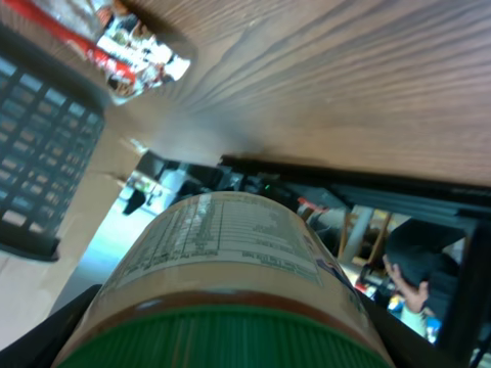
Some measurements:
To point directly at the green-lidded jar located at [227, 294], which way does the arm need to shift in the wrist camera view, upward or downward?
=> up
